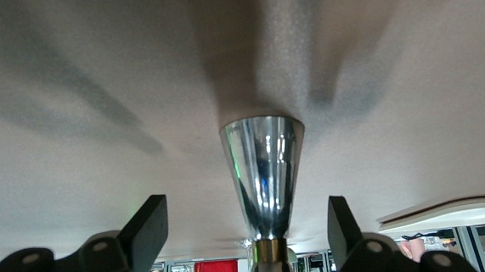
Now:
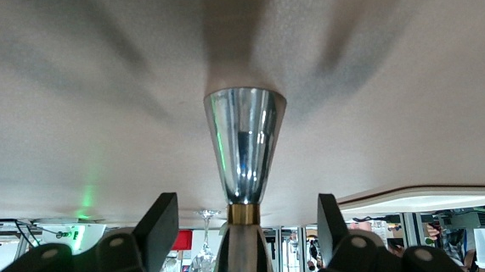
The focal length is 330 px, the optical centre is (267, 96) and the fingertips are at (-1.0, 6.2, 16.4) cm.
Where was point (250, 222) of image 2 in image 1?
[277, 259]
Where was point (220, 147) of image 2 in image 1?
[239, 180]
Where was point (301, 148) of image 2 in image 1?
[330, 171]
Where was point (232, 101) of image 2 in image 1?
[247, 131]
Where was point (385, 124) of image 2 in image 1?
[415, 138]
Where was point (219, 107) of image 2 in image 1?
[235, 138]
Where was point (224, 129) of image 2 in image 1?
[242, 160]
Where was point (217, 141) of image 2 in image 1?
[235, 174]
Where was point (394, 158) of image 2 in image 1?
[434, 172]
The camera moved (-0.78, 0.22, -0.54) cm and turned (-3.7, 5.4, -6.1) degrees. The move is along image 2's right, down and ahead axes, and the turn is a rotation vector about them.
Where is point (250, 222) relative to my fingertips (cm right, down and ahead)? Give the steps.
Same point in image 1: (277, 259)
Lens distortion: small
Without the rotation = (277, 259) rotated by (3.7, -5.4, 6.1) degrees = (230, 232)
Disparity in x = 230 − 250 = -20 px
Pixels from centre = 230 − 267 = -37 px
Depth = (focal length × move right − pixels from centre × move ahead) ÷ disparity = (330 × (-0.78) − (-37) × (-0.54)) ÷ (-20) = (-257.4 − 19.98) ÷ (-20) = -277.38 ÷ (-20) = 13.9 cm
Right of the camera = (x − centre x) × depth ÷ focal length = (250 − 267) × 13.9 ÷ 330 = -0.7 cm
Down from the camera = (y − centre y) × depth ÷ focal length = (222 − 96) × 13.9 ÷ 330 = 5.3 cm
From the fingertips = (right, down, depth) − fingertips = (-0.7, 5.3, 13.9) − (-1.0, 6.2, 16.4) = (0.3, -0.9, -2.5) cm
Between the fingers? maybe
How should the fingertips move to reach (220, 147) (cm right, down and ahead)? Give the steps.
Same point in image 1: (239, 180)
Lens distortion: small
Without the rotation = (239, 180) rotated by (3.7, -5.4, 6.1) degrees = (200, 154)
Disparity in x = 200 − 220 = -20 px
Pixels from centre = 200 − 267 = -67 px
Depth = (focal length × move right − pixels from centre × move ahead) ÷ disparity = (330 × (-0.78) − (-67) × (-0.54)) ÷ (-20) = (-257.4 − 36.18) ÷ (-20) = -293.58 ÷ (-20) = 14.7 cm
Right of the camera = (x − centre x) × depth ÷ focal length = (220 − 267) × 14.7 ÷ 330 = -2.1 cm
Down from the camera = (y − centre y) × depth ÷ focal length = (147 − 96) × 14.7 ÷ 330 = 2.3 cm
From the fingertips = (right, down, depth) − fingertips = (-2.1, 2.3, 14.7) − (-1.0, 6.2, 16.4) = (-1.1, -3.9, -1.7) cm
Between the fingers? no
